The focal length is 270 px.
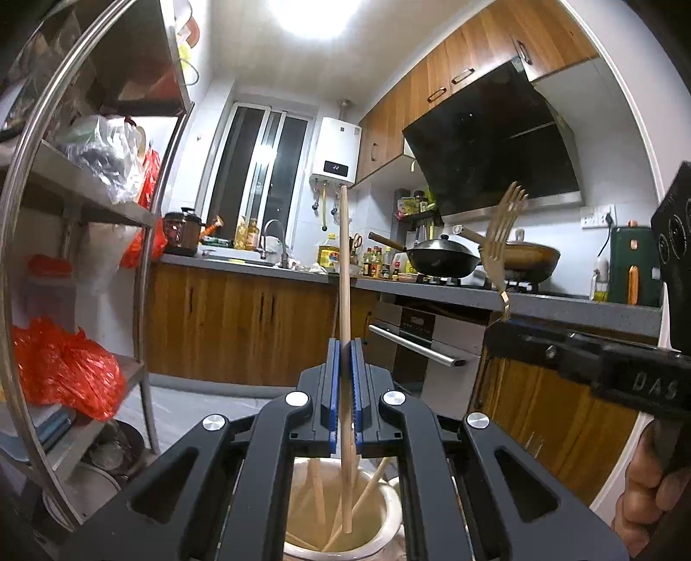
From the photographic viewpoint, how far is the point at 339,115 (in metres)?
2.040

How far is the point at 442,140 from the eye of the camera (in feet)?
3.811

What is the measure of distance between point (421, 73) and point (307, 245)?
1.506m

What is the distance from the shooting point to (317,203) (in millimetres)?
2061

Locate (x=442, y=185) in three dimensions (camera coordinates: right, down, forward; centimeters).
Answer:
(55.9, -54.5, 133.8)

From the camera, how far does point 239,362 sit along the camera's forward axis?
1394mm

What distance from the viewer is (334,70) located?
1.634 m

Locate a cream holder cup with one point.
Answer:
(389, 524)

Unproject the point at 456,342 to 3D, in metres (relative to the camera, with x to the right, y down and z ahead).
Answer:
(0.311, 0.161, 0.666)

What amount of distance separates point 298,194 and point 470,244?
1.393 m

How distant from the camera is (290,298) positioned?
1482 millimetres

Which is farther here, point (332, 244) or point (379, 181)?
point (332, 244)

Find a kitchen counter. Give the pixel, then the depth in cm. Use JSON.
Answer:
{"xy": [432, 289], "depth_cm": 75.3}

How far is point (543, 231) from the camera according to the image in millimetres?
914

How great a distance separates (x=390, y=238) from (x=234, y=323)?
128.4 centimetres

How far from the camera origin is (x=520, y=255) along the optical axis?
68.9 centimetres

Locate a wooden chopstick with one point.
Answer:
[344,276]

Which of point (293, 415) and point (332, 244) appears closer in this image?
point (293, 415)

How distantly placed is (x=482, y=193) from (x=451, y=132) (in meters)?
0.346

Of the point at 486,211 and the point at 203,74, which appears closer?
the point at 486,211
